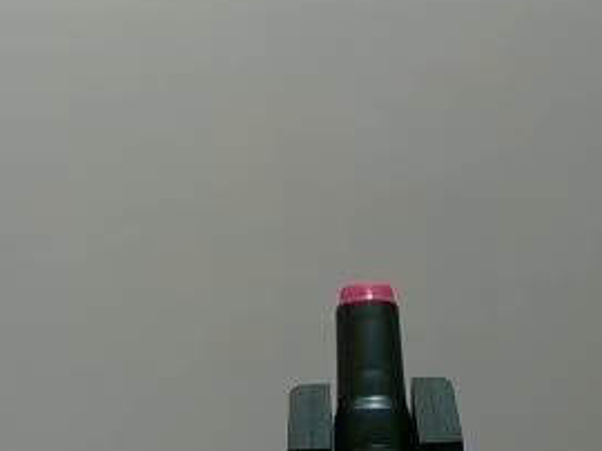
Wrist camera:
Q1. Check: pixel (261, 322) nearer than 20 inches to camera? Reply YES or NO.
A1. YES

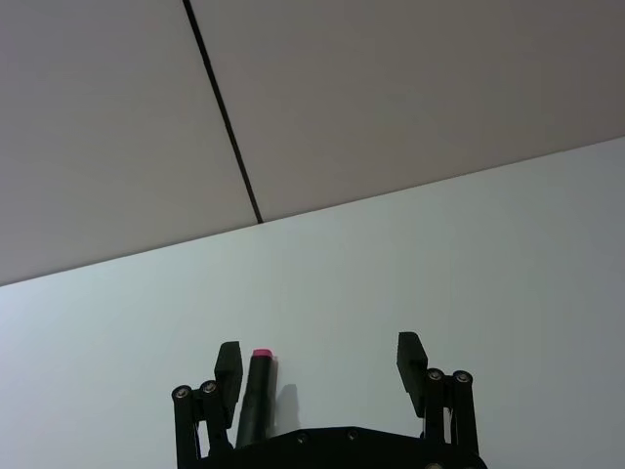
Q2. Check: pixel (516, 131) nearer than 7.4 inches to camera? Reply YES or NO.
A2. NO

